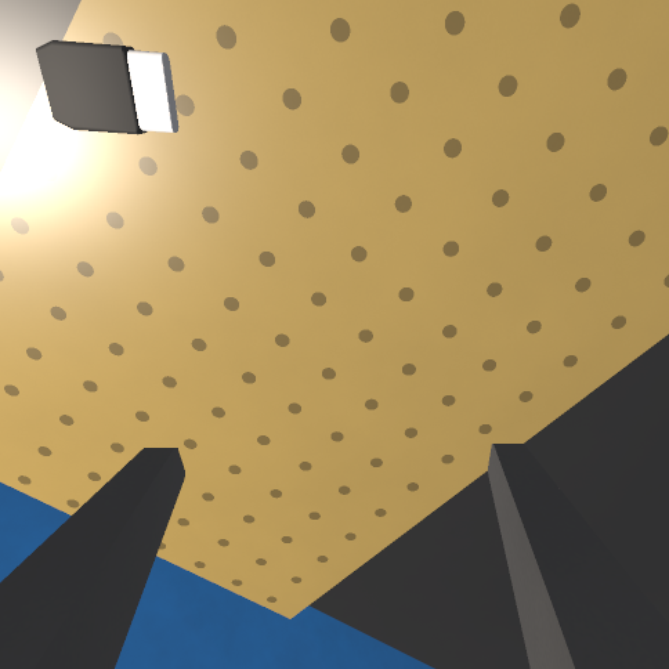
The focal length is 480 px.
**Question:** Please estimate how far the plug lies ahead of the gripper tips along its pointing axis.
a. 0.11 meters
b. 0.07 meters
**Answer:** a. 0.11 meters

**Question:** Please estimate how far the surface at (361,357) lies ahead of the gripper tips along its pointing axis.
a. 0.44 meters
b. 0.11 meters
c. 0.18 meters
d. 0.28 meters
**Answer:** b. 0.11 meters

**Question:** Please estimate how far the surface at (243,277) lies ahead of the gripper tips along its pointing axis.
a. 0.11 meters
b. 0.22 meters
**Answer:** a. 0.11 meters

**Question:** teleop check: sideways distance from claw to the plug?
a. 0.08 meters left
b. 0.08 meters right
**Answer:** a. 0.08 meters left

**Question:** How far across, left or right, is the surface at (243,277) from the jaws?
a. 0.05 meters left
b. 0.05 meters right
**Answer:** a. 0.05 meters left

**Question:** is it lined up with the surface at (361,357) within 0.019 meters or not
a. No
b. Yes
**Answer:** a. No

